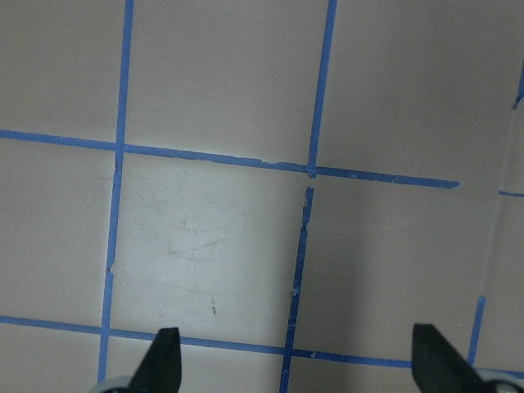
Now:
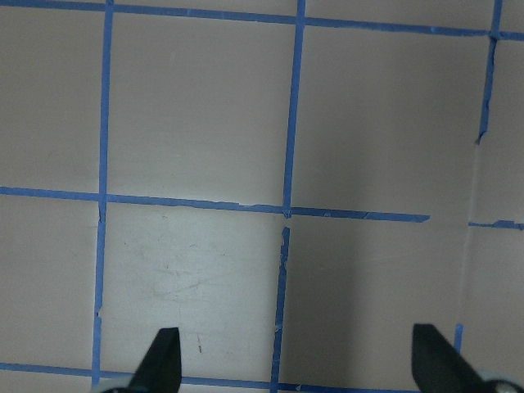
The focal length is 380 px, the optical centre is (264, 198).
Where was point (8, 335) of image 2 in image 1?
[15, 287]
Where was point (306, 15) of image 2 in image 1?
out of view
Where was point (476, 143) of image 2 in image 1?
[513, 108]
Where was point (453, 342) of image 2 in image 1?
[475, 315]
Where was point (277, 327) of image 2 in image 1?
[295, 291]
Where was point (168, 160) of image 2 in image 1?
[190, 111]
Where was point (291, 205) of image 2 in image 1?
[317, 164]
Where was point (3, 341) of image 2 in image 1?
[10, 293]
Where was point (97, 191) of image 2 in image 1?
[114, 141]
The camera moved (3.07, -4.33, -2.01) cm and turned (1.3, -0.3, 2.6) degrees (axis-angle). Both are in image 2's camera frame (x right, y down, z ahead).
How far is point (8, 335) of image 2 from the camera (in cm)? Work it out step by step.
Match in image 1: (15, 287)
Lens distortion: small
Without the rotation = (15, 287) rotated by (-1.3, 0.3, -2.6) degrees = (21, 307)
Parallax in y = 307 − 335 = -28 px
Pixels from centre = 307 − 198 = 109 px
Depth = (focal length × move down − pixels from centre × move ahead) ÷ parallax = (380 × (-4.33) − 109 × (-2.01)) ÷ (-28) = (-1645.4 − (-219.09)) ÷ (-28) = -1426.31 ÷ (-28) = 50.9 cm
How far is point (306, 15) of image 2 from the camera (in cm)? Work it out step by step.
Match in image 1: out of view, so can't triangulate
Estimated depth ≈ 47.6 cm
